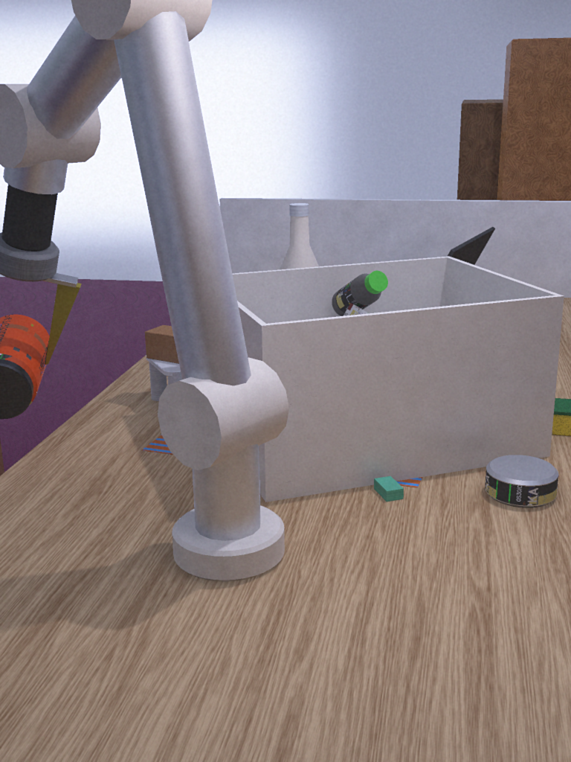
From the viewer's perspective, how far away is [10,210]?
1025 millimetres

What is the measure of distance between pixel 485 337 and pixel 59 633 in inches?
23.99

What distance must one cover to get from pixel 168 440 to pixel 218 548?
0.12m

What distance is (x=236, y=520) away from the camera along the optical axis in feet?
2.94

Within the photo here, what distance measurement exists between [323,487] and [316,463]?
0.04 metres

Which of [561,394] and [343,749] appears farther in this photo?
[561,394]

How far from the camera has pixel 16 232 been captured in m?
1.03

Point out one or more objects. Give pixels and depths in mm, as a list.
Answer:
- can (521, 481): 1026 mm

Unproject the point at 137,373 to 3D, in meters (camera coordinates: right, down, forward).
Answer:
(-0.262, -0.012, 1.549)

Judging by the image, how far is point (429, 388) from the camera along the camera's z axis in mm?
1086

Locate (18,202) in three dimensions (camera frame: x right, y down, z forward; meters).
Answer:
(-0.310, -0.207, 1.016)

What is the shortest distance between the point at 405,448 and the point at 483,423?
112mm

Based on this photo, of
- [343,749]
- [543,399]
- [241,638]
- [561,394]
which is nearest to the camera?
[343,749]

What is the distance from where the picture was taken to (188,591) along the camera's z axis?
2.868 feet

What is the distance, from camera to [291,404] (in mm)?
1031

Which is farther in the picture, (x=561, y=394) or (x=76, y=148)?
(x=561, y=394)

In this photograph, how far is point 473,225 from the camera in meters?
2.05

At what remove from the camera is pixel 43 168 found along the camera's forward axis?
39.10 inches
